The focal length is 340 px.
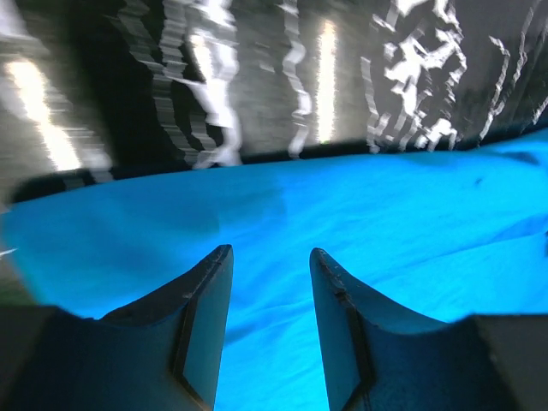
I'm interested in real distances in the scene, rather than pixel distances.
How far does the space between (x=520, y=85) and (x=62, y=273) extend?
0.273m

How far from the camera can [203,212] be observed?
6.07 inches

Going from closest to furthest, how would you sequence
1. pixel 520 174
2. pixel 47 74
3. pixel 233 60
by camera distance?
pixel 47 74
pixel 233 60
pixel 520 174

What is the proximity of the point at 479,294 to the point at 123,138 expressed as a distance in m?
0.343

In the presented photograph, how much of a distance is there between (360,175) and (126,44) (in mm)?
122

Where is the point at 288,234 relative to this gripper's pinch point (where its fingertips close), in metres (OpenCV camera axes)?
(0.009, -0.006, 0.028)

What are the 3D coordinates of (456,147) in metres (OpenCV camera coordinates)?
(0.117, -0.039, 0.214)

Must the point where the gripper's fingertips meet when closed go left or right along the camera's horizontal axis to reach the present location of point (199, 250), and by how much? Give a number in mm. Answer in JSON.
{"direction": "left", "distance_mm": 35}

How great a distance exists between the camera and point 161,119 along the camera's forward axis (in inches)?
5.18

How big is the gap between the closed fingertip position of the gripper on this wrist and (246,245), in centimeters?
2.6

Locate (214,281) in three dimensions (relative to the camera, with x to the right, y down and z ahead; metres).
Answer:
(-0.018, 0.022, 0.100)

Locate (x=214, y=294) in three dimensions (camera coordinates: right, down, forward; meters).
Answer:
(-0.018, 0.026, 0.100)

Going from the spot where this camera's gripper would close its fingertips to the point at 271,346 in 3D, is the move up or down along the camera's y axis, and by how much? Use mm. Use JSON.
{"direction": "down", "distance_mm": 82}

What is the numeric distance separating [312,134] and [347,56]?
0.037 meters

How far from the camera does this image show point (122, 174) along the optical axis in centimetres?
13.7

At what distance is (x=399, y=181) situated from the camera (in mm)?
190

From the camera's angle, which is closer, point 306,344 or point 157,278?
point 157,278

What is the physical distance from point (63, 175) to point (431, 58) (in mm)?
178

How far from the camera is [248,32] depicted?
127 mm

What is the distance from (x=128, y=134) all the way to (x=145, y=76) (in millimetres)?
23

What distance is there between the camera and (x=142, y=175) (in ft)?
0.463

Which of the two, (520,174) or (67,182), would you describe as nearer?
(67,182)

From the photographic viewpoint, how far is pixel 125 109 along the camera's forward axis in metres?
0.124

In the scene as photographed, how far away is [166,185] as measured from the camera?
0.468 feet

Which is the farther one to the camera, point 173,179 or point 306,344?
point 306,344

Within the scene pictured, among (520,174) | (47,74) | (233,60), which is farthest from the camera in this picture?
(520,174)

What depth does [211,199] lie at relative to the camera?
15.3 centimetres
